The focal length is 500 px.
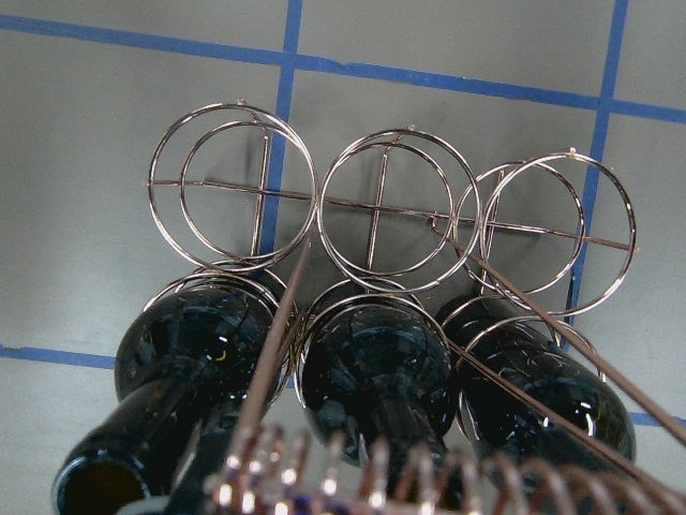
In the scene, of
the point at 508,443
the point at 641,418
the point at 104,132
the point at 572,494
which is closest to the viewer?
the point at 572,494

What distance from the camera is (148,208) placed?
363 millimetres

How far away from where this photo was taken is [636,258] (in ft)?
1.252

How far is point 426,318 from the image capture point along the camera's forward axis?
267mm

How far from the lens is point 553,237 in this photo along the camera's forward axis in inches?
14.78

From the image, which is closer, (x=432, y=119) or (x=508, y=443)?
(x=508, y=443)

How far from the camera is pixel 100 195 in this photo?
361mm

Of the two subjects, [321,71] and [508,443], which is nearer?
[508,443]

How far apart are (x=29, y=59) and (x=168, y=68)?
98mm

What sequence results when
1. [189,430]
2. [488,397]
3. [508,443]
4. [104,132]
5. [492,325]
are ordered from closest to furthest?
[189,430]
[508,443]
[488,397]
[492,325]
[104,132]

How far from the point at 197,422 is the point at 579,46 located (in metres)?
0.360

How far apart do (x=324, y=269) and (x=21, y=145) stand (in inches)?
9.26

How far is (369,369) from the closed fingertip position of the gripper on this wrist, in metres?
0.052

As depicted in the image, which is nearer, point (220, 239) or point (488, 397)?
point (488, 397)

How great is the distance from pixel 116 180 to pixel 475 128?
26.5 cm

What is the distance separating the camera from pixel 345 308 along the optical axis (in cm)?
26.2

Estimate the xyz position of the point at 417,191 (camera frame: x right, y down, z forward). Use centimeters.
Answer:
(5.1, -4.7, 36.8)

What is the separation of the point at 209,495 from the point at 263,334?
12.8 centimetres

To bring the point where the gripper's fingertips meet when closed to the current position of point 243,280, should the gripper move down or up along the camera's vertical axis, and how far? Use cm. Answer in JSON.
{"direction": "up", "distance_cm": 4.6}

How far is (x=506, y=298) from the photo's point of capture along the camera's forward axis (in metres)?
0.360

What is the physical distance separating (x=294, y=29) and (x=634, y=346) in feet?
1.160

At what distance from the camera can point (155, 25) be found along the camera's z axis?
0.347 meters

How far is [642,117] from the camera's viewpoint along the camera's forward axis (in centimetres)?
36.9

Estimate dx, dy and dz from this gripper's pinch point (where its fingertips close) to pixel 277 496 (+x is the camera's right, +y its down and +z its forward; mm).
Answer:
(-30, 6, -25)

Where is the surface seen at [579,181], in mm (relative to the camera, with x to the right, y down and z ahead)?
(173, -55, 373)

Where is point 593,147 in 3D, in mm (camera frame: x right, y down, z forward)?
(182, -80, 370)

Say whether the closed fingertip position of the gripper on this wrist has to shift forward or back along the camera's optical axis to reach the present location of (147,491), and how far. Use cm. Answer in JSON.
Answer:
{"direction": "back", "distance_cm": 3.4}
